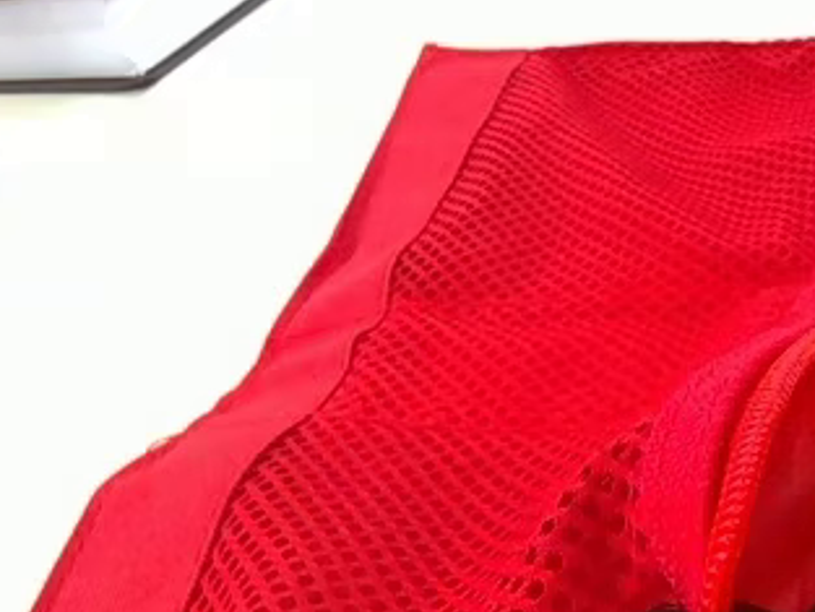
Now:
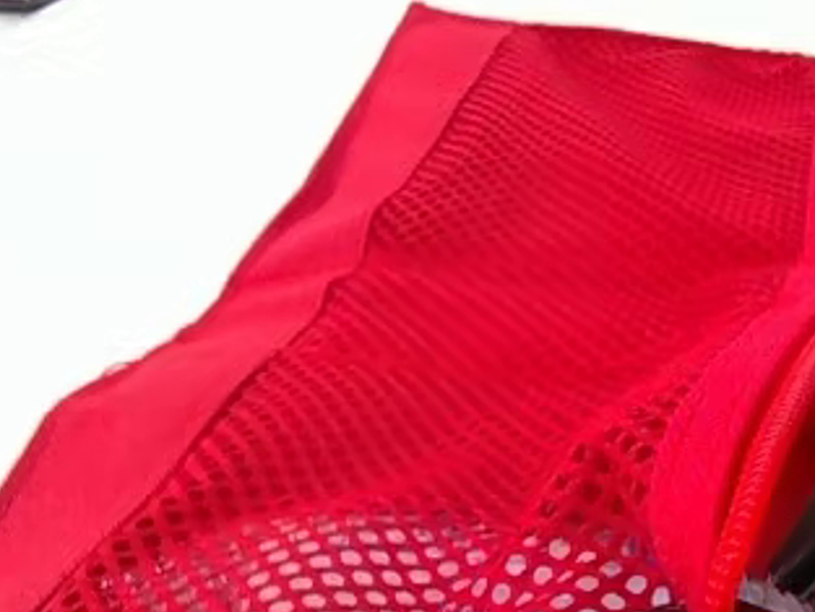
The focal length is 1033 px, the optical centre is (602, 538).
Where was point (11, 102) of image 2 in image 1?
[128, 174]
